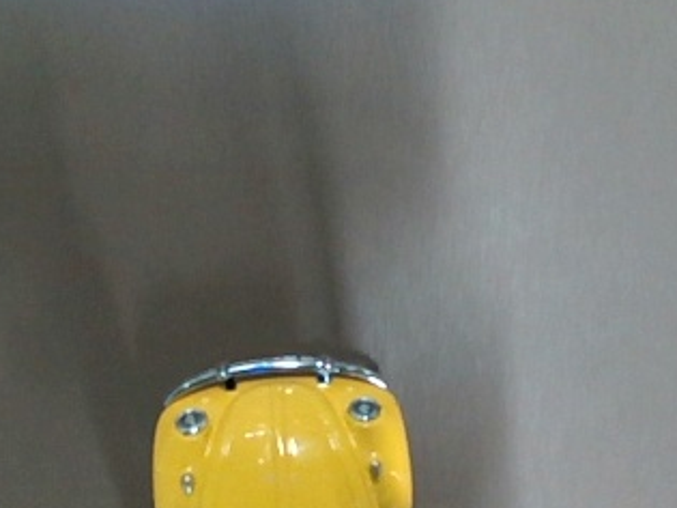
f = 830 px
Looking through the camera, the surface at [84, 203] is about 6.1 in away.
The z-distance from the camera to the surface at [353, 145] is 6.2 in.
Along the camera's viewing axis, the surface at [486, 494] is 6.5 in out.
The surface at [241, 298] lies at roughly 6.2 in from the camera.
